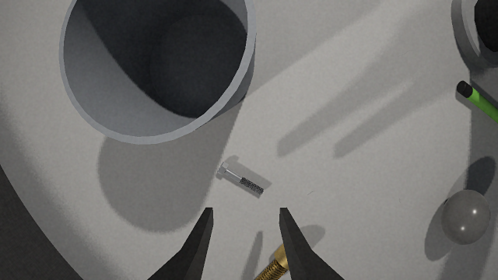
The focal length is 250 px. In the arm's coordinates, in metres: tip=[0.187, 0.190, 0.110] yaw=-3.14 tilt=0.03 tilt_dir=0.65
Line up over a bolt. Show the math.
Bolt: at (239, 178)
Spot straight below the gripper: (247, 190)
Error right in the picture ≈ -0.006 m
Error up in the picture ≈ 0.013 m
Picture right, in the arm's axes = (cos(yaw), sin(yaw)) = (cos(-3.14), sin(-3.14)) = (-1.000, -0.002)
Picture up, in the arm's axes = (-sin(yaw), cos(yaw)) = (0.002, -1.000)
Move = error right × picture right + error up × picture up = -0.006 × (-1.000, -0.002) + 0.013 × (0.002, -1.000) = (0.006, -0.013) m
New position = tip + move = (0.187, 0.190) + (0.006, -0.013) = (0.193, 0.177) m
Length of the move = √(0.006² + (-0.013)²) = 0.014 m
Already lined up (within 0.02 m)? 0.014 < 0.02, so yes
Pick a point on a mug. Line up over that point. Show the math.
Mug: at (156, 64)
Spot straight below the gripper: (247, 190)
Error right in the picture ≈ -0.074 m
Error up in the picture ≈ 0.104 m
Picture right, in the arm's axes = (cos(yaw), sin(yaw)) = (cos(-3.14), sin(-3.14)) = (-1.000, -0.002)
Picture up, in the arm's axes = (-sin(yaw), cos(yaw)) = (0.002, -1.000)
Move = error right × picture right + error up × picture up = -0.074 × (-1.000, -0.002) + 0.104 × (0.002, -1.000) = (0.074, -0.104) m
New position = tip + move = (0.187, 0.190) + (0.074, -0.104) = (0.261, 0.086) m
Length of the move = √(0.074² + (-0.104)²) = 0.128 m
Already lined up (within 0.02 m)? 0.128 ≥ 0.02, so no
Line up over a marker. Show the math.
Marker: at (478, 99)
Spot straight below the gripper: (247, 190)
Error right in the picture ≈ 0.228 m
Error up in the picture ≈ 0.088 m
Picture right, in the arm's axes = (cos(yaw), sin(yaw)) = (cos(-3.14), sin(-3.14)) = (-1.000, -0.002)
Picture up, in the arm's axes = (-sin(yaw), cos(yaw)) = (0.002, -1.000)
Move = error right × picture right + error up × picture up = 0.228 × (-1.000, -0.002) + 0.088 × (0.002, -1.000) = (-0.228, -0.088) m
New position = tip + move = (0.187, 0.190) + (-0.228, -0.088) = (-0.041, 0.102) m
Length of the move = √((-0.228)² + (-0.088)²) = 0.244 m
Already lined up (within 0.02 m)? 0.244 ≥ 0.02, so no
